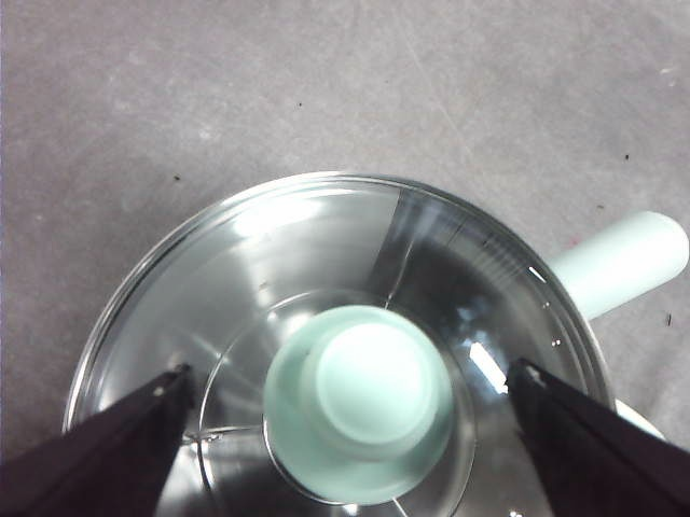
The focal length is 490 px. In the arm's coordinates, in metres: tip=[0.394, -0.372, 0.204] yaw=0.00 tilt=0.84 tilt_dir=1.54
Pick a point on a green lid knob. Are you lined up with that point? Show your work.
Green lid knob: at (357, 397)
Where the gripper would land if it went straight down: (357, 376)
Offset right in the picture ≈ 0.000 m
Offset up in the picture ≈ -0.009 m
Picture right, in the arm's axes = (cos(yaw), sin(yaw)) = (cos(0.00), sin(0.00)) = (1.000, 0.000)
Picture up, in the arm's axes = (-sin(yaw), cos(yaw)) = (0.000, 1.000)
Move = offset right × picture right + offset up × picture up = 0.000 × (1.000, 0.000) + (-0.009) × (0.000, 1.000) = (0.000, -0.009) m
New position = tip + move = (0.394, -0.372) + (0.000, -0.009) = (0.394, -0.381) m
Distance to move = √(0.000² + (-0.009)²) = 0.009 m
Lined up (within 0.02 m)? 0.009 < 0.02, so yes
